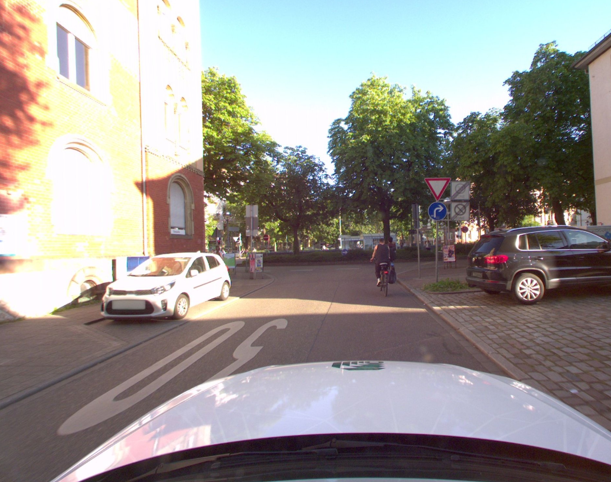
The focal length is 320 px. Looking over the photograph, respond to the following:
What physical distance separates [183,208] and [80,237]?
5.76 meters

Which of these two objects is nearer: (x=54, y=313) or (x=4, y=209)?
(x=4, y=209)

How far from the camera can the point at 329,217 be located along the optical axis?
3157 cm

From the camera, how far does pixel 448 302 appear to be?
706cm

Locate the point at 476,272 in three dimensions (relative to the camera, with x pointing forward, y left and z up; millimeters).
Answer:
(6916, -4058, -737)

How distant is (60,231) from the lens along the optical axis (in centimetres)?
945

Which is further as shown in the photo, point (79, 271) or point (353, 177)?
point (353, 177)

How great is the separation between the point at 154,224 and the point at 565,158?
20.8 meters

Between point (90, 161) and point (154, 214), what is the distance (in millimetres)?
2750

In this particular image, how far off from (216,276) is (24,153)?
517 cm

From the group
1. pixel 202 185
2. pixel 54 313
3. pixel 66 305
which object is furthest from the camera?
pixel 202 185

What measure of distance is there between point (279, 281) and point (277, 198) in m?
18.4

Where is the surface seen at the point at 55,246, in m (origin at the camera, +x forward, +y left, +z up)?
(9.33, 6.34, -0.14)

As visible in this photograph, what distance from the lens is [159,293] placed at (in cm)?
741

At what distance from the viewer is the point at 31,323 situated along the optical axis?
300 inches

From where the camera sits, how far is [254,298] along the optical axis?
1027cm

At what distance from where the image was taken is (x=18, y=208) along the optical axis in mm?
8455

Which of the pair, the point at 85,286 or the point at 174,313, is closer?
the point at 174,313

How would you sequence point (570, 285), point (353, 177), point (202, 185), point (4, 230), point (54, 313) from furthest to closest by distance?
point (353, 177)
point (202, 185)
point (54, 313)
point (4, 230)
point (570, 285)

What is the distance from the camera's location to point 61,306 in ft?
30.4

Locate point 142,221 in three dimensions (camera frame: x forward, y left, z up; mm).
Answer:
(12655, 5812, 704)

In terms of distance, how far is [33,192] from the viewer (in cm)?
884

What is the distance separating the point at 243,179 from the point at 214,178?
1.77 metres
